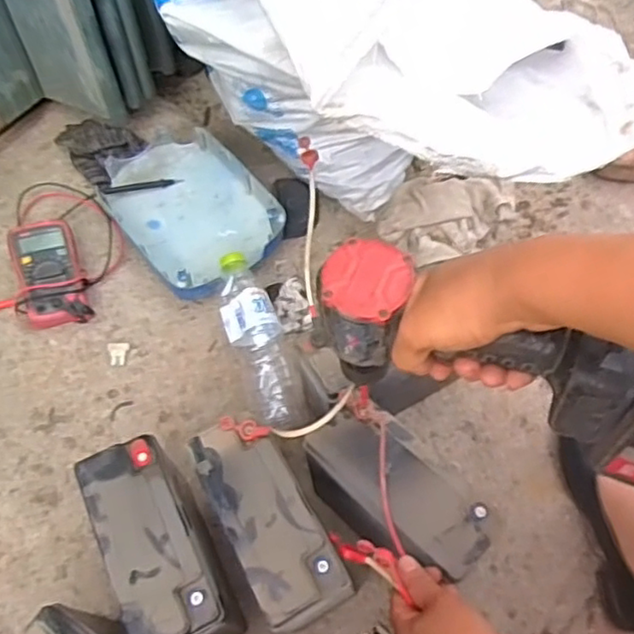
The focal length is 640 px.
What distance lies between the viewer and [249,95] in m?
0.775

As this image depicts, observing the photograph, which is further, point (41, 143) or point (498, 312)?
point (41, 143)

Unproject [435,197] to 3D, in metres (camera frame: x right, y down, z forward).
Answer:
(0.156, -0.158, 0.848)

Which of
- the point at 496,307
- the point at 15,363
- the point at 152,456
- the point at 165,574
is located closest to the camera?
the point at 496,307

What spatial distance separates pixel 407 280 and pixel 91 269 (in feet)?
1.857

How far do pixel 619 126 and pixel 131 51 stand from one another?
621mm

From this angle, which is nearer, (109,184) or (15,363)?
(15,363)

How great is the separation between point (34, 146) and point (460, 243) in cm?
62.9

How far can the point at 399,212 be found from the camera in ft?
2.796

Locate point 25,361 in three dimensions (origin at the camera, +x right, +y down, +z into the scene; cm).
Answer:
(-36.0, 5.5, 79.2)

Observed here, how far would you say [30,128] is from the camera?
95.2 centimetres

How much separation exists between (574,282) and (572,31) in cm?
38.8

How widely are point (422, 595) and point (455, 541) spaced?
5.4cm

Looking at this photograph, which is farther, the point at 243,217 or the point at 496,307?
the point at 243,217

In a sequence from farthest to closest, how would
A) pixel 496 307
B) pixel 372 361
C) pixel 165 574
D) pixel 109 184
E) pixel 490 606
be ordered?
pixel 109 184 → pixel 490 606 → pixel 165 574 → pixel 372 361 → pixel 496 307

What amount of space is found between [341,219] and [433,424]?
32.0 centimetres

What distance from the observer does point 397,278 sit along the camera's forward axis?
397mm

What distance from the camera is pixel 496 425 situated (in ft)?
2.459

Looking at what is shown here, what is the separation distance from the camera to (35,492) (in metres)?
0.727

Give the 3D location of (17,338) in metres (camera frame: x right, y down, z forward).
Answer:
(-0.375, 0.027, 0.804)

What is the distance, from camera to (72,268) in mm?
817

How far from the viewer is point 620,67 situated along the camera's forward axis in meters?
0.560

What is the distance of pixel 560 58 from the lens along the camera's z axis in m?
0.664
